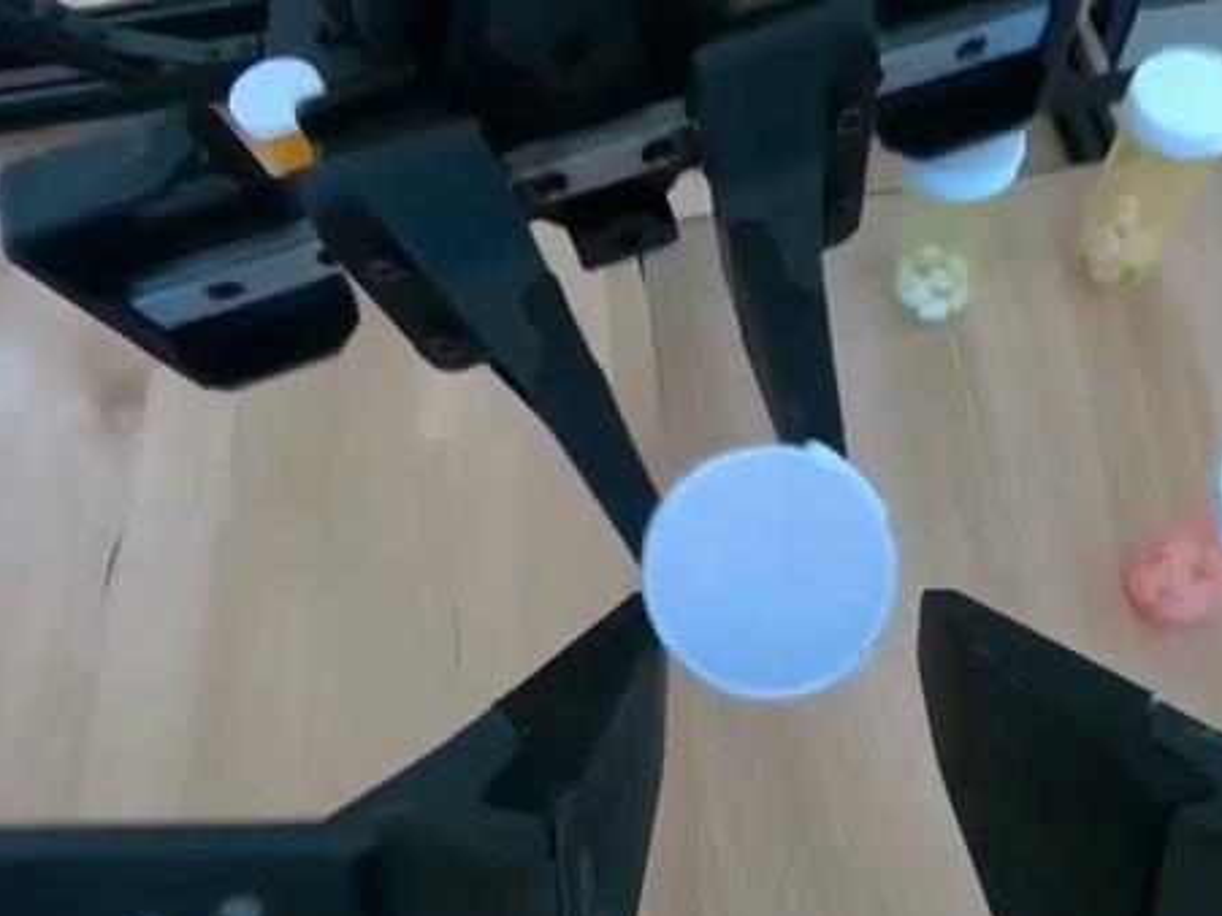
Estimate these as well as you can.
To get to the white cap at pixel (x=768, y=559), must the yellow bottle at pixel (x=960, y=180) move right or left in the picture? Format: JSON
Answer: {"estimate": "left"}
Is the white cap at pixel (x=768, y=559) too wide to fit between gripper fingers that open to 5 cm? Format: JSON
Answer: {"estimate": false}
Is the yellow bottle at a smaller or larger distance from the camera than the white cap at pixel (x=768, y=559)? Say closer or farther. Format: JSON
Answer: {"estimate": "farther"}
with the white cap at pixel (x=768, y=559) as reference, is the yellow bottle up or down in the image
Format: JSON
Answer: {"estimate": "up"}
